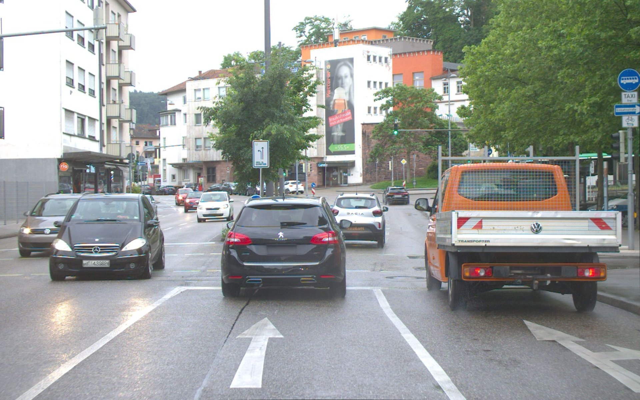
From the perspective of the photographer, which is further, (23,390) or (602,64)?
(602,64)

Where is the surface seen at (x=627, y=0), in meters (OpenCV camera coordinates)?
(9.92, -6.22, 36.55)

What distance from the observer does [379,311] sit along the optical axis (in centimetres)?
1445

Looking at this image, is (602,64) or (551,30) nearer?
(602,64)

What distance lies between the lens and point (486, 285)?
43.2 feet

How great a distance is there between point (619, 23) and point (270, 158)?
12.4 metres

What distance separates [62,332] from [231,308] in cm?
284

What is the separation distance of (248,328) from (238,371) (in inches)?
113

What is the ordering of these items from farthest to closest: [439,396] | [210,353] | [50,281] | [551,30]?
[551,30] → [50,281] → [210,353] → [439,396]

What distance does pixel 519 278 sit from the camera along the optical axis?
13.1m

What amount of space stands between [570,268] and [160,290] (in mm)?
6622

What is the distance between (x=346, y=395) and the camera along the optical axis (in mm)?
8387

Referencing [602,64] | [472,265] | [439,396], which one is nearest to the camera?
[439,396]

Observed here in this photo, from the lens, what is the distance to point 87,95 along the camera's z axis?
71.3m

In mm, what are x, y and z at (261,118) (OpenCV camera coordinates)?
(-1819, -2499, 37007)

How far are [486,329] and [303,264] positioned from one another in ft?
10.5

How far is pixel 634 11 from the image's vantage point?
3743 cm

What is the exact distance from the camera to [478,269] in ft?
43.1

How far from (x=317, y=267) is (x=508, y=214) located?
121 inches

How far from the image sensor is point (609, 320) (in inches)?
539

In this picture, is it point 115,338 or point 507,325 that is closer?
point 115,338

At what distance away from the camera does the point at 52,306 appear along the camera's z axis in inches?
601

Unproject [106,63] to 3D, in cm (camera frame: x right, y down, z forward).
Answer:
(-1445, -897, 7798)
